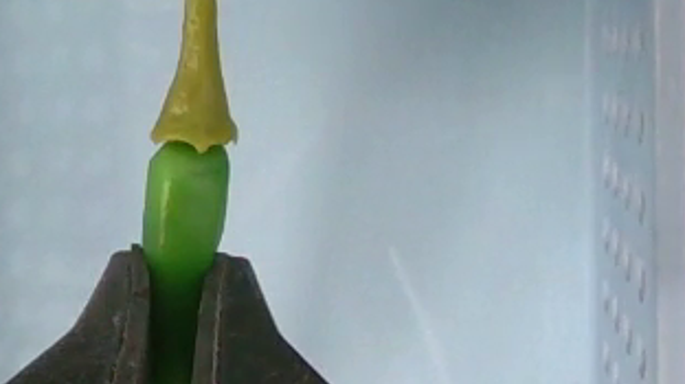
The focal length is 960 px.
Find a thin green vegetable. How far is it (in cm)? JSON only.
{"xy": [189, 170], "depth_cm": 13.0}
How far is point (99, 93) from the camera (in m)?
0.280
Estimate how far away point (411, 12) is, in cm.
25.0
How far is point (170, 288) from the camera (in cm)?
12.7
